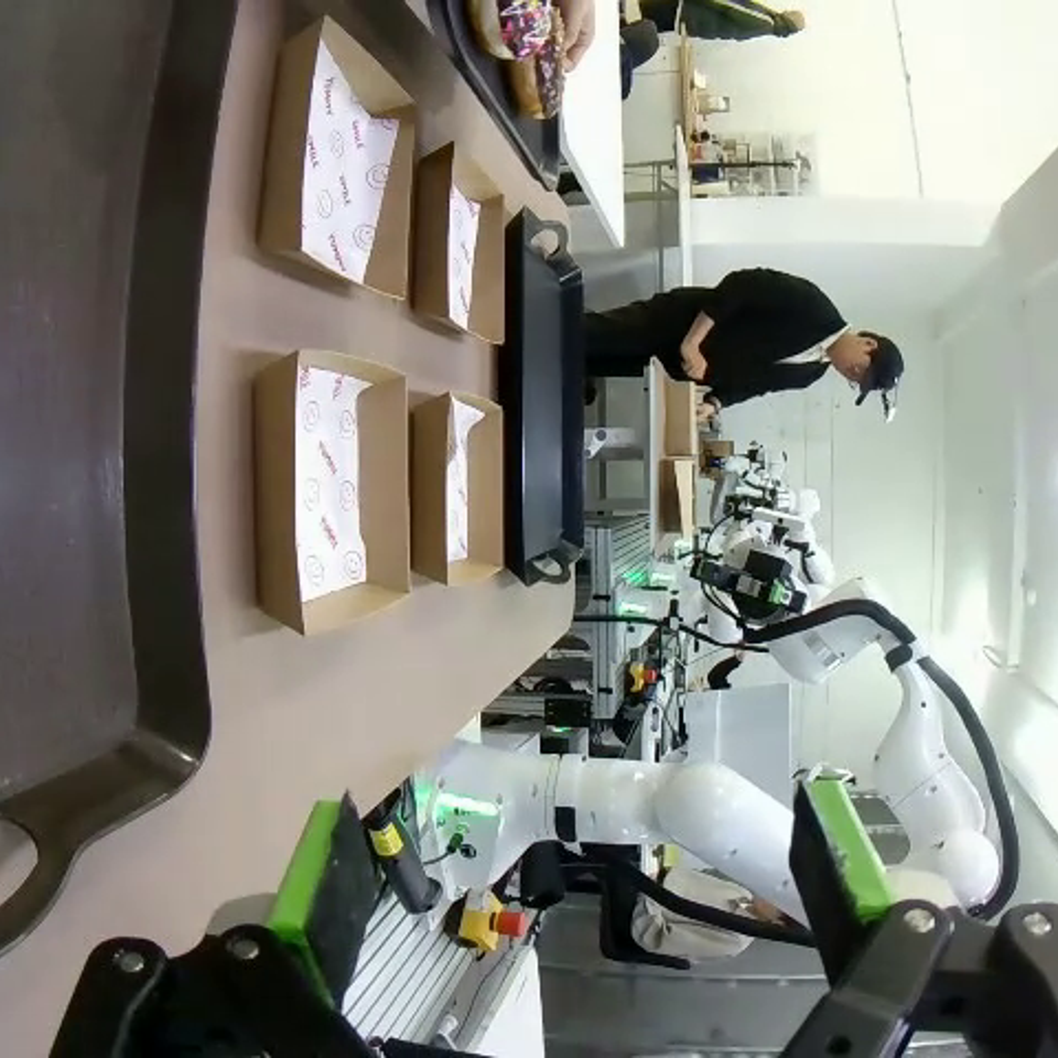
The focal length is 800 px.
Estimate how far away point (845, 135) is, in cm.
407.2
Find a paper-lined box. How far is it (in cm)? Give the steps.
Position in the image: (331, 413)
Edge pixels: (331, 353), (331, 627)
Span in the image = 627 − 353 = 274 px
Actual span ≈ 15.8 cm
Distance from the camera = focal length × actual span / span in the image = 800 × 15.8 / 274 = 46.1 cm
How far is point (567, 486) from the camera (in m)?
1.014
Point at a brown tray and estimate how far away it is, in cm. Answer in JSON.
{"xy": [56, 208], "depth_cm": 23.7}
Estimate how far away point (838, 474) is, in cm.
457.3
